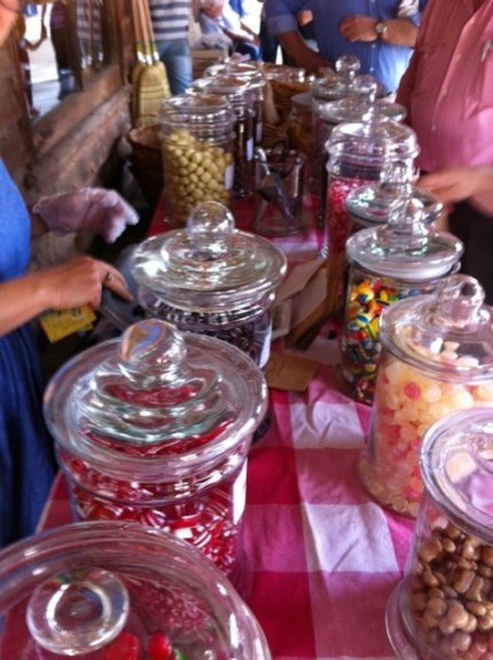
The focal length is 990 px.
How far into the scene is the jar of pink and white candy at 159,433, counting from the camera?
37.2 inches
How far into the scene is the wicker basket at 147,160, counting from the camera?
89.9 inches
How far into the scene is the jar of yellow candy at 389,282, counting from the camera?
48.7 inches
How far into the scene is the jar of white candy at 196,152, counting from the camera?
71.6 inches
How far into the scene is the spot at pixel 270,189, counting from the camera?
72.3 inches
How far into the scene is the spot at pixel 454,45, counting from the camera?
75.6 inches
